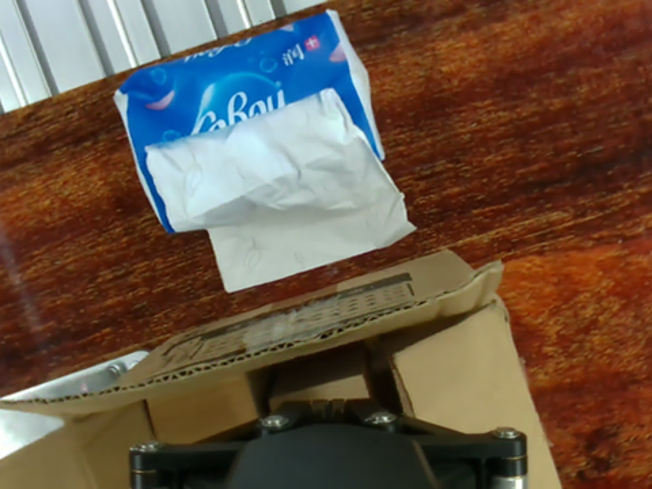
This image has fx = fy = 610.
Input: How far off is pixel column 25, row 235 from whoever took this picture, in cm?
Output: about 42.9 cm
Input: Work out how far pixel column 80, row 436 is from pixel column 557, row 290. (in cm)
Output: about 30.7 cm
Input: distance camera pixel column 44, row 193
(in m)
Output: about 0.425 m
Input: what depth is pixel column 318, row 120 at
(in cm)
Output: about 35.8 cm
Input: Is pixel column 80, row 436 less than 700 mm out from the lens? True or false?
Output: true
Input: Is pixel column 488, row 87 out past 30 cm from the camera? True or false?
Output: true
